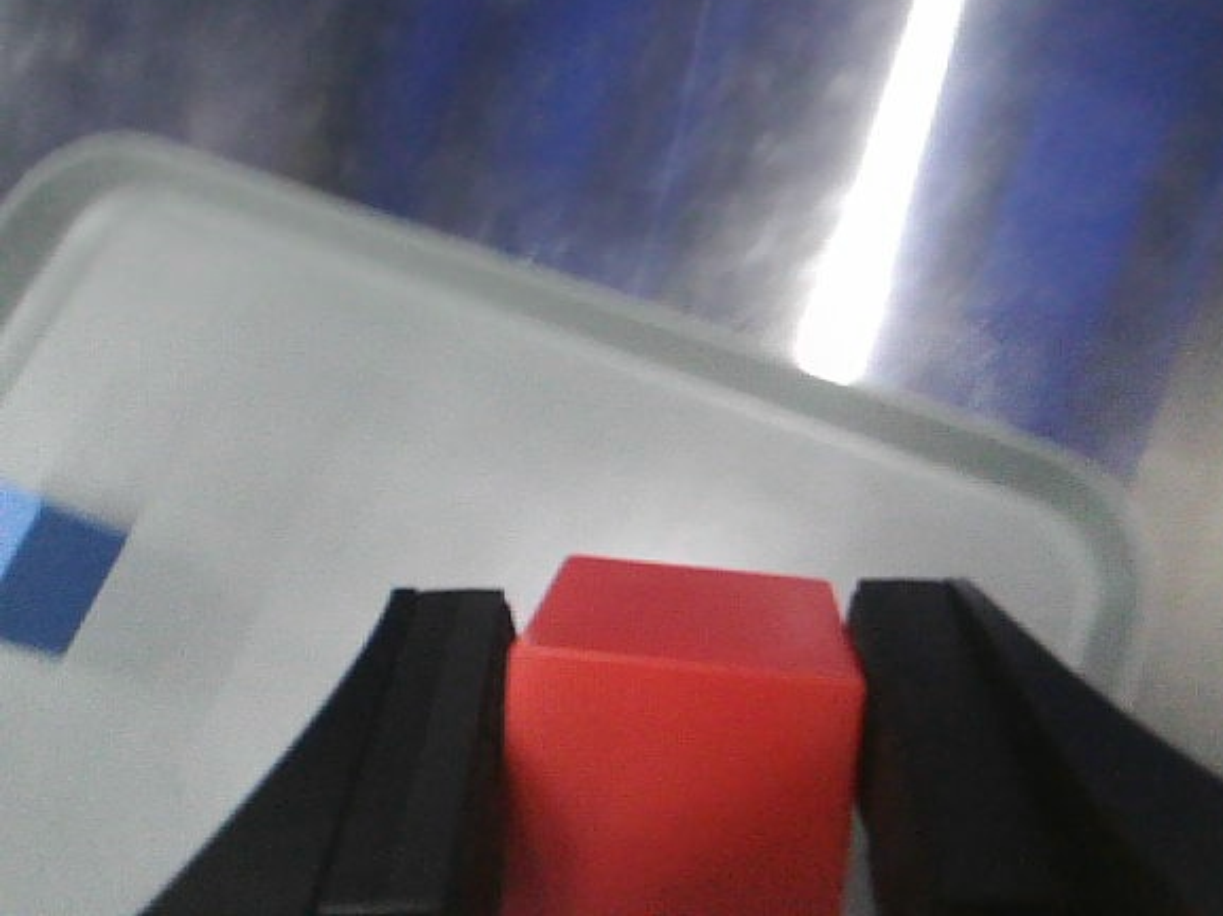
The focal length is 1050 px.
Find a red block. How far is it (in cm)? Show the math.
Location: (683, 736)
Endpoints: (507, 736), (859, 740)
Apparent span = √((859 - 507)² + (740 - 736)²) = 352 px
Physical span ≈ 3.3 cm
Distance from the camera = focal length · physical span / apparent span = 1050 · 3.3 / 352 = 9.8 cm
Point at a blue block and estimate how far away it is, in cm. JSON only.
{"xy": [54, 573], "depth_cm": 28.6}
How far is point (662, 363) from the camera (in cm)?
29.8
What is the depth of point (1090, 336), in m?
0.289
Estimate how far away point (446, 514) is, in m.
0.292
